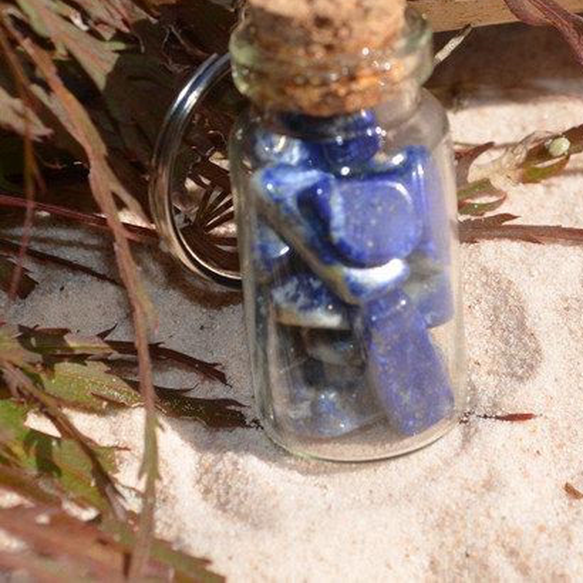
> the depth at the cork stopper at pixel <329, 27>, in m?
around 0.152 m
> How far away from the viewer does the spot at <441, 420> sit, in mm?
around 176 mm
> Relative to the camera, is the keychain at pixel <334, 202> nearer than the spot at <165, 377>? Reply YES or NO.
YES
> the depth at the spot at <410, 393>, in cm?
around 16.9 cm
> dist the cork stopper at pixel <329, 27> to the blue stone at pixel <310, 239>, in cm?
around 2.2 cm
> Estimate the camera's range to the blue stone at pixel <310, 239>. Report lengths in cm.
around 16.0 cm
